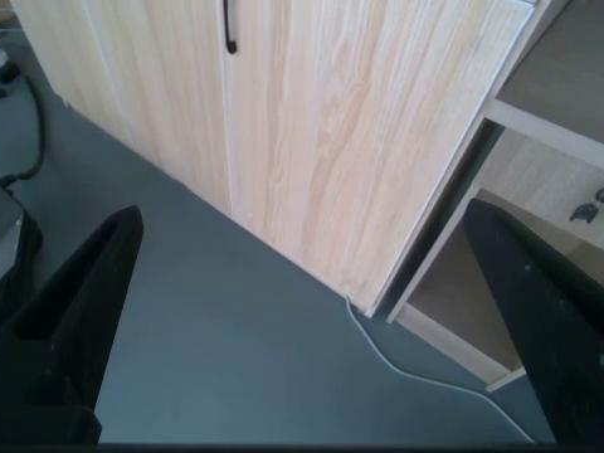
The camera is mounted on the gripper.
How far away does the spot at x=457, y=264 sit from the point where this was shot?
a) 2.315 m
b) 1.079 m
c) 0.503 m
d) 0.234 m

b

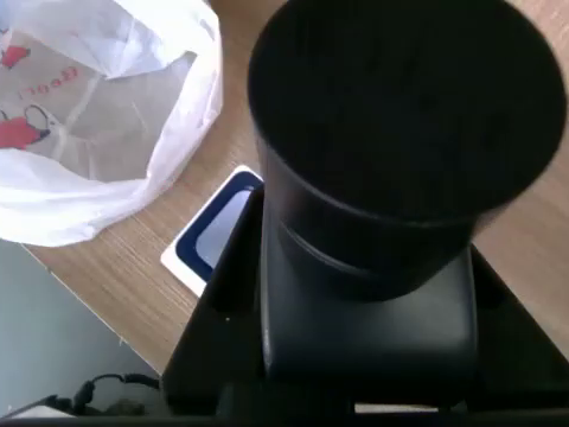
How far away does the spot at x=516, y=280 sit from the point where this was shot?
a) 0.139 m
b) 0.226 m
c) 0.366 m

c

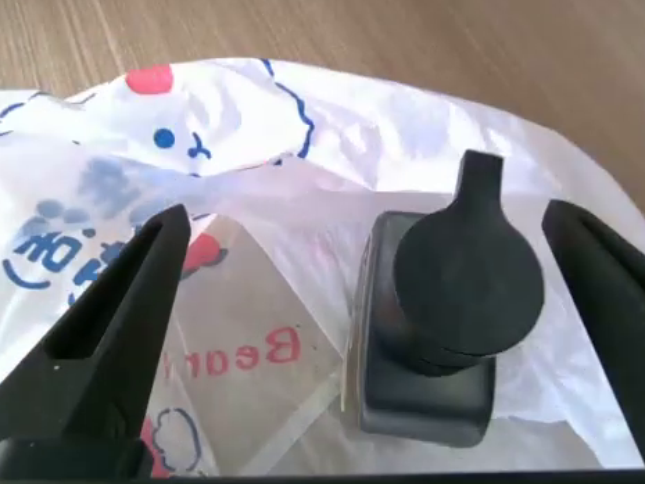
How far away does the spot at x=416, y=54 sit from the point where this was shot?
a) 2.145 m
b) 0.559 m
c) 0.285 m
d) 1.095 m

c

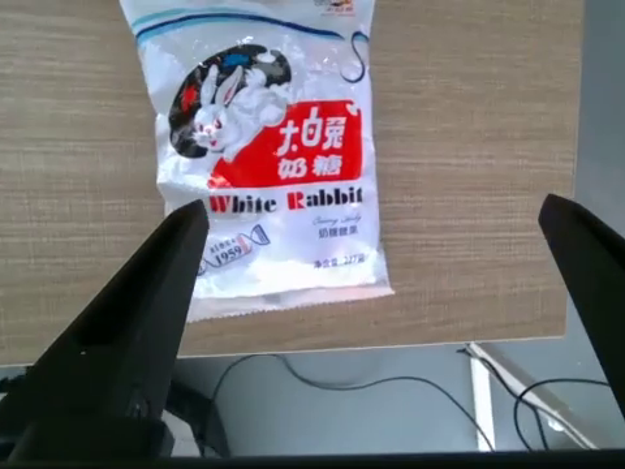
How far away does the spot at x=404, y=146 sit from the point where this was shot?
a) 2.982 m
b) 0.281 m
c) 1.358 m
d) 0.618 m

b

